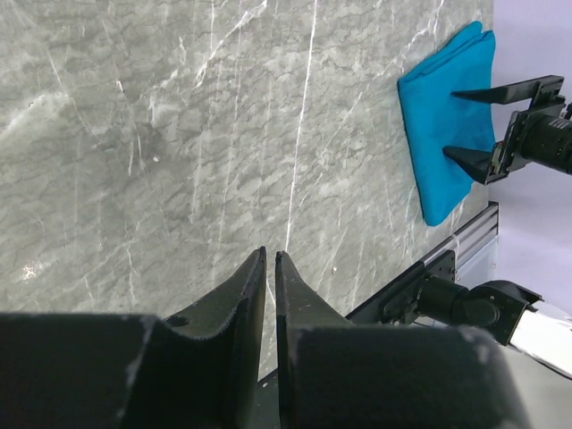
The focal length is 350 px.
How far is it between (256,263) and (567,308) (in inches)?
31.75

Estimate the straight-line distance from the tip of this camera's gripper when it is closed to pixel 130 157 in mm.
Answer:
163

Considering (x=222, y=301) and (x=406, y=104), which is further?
(x=406, y=104)

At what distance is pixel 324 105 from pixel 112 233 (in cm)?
23.9

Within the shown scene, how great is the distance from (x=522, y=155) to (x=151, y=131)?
1.443 feet

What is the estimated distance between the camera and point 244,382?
0.221 ft

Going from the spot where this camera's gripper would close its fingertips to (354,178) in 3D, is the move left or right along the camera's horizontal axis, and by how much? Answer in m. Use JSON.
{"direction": "right", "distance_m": 0.088}

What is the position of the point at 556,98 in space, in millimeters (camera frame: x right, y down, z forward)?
(345, -150, 440)

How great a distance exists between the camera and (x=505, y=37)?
57.4 cm

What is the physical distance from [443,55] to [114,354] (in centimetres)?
53.4

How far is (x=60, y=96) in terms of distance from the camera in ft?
0.73

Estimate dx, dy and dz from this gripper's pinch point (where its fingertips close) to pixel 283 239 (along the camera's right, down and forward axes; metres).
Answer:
(0.005, 0.006, 0.213)

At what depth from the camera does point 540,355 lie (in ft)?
1.32

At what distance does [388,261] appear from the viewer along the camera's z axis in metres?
0.49

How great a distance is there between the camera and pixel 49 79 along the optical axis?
21.8 centimetres

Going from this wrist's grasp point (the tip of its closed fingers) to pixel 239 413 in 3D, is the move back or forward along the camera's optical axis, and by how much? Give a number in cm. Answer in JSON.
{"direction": "back", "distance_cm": 7.4}

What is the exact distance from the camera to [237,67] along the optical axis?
296 millimetres

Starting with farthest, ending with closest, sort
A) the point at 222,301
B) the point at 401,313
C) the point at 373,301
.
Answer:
1. the point at 401,313
2. the point at 373,301
3. the point at 222,301

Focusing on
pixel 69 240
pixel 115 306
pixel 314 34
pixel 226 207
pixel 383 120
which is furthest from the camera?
pixel 383 120

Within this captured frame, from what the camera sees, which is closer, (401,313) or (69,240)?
(69,240)

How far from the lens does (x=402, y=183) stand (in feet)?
1.57

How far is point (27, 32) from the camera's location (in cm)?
20.7

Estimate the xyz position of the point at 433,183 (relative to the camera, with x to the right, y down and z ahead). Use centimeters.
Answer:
(21.2, -4.7, 49.8)

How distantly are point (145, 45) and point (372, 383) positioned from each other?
0.28m

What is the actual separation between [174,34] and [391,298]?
0.42 metres

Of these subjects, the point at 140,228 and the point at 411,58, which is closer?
the point at 140,228

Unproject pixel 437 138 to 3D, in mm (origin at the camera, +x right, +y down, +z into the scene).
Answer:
(212, -109, 484)
